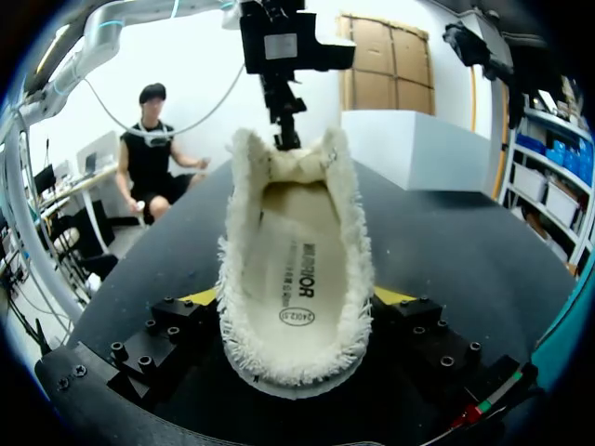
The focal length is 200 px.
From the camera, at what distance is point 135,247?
0.169 m

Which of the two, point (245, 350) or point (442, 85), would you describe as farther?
point (442, 85)

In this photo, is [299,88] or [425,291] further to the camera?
[299,88]

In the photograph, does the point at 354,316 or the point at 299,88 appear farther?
the point at 299,88

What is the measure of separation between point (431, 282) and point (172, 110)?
1.814 metres

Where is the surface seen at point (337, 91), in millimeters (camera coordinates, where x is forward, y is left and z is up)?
(1225, -294, 957)

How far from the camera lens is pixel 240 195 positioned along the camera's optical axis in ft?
0.370

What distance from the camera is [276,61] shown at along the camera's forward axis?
5.08 inches

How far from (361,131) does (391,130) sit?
0.470 feet

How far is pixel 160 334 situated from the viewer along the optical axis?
54mm

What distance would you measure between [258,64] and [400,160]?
0.943ft

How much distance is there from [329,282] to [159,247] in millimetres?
179

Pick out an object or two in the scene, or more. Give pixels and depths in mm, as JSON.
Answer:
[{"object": "shoe", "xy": [295, 232], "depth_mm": 134}]

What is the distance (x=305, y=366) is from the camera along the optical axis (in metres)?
0.062

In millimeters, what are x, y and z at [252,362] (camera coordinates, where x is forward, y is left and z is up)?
(61, 18, -56)

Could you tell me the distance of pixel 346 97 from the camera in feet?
3.755

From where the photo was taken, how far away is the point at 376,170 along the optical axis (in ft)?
1.342

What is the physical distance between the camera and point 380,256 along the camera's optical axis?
0.162m
